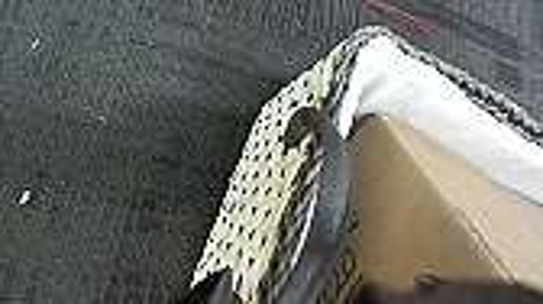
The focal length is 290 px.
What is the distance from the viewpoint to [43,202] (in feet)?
0.853

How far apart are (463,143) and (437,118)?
0.041 meters

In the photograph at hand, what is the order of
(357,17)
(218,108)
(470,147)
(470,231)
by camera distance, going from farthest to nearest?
(357,17) > (218,108) > (470,147) > (470,231)

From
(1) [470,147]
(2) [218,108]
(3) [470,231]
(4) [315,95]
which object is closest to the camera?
(3) [470,231]

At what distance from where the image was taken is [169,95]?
31.1 centimetres

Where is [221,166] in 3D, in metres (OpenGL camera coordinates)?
(-0.051, -0.007, -0.320)

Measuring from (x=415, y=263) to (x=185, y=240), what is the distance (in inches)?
8.59

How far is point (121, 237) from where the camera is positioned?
0.910 ft

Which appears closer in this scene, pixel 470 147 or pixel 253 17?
pixel 470 147

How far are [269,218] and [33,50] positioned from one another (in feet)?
0.915

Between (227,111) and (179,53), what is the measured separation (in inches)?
3.26

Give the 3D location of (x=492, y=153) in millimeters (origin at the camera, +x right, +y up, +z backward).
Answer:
(196, 5, -250)

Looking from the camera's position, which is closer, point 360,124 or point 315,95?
point 315,95

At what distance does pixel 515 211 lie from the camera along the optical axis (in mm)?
225

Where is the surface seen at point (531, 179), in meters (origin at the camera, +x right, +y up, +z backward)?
(0.244, -0.018, -0.266)

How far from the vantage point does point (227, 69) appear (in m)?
0.338

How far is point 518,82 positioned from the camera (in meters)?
0.527

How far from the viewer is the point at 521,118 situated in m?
0.223

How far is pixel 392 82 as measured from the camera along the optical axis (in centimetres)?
21.4

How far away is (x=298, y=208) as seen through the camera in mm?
156

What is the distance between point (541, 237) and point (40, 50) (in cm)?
44.8

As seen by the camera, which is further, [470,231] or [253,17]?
[253,17]

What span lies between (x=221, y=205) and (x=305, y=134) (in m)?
0.163
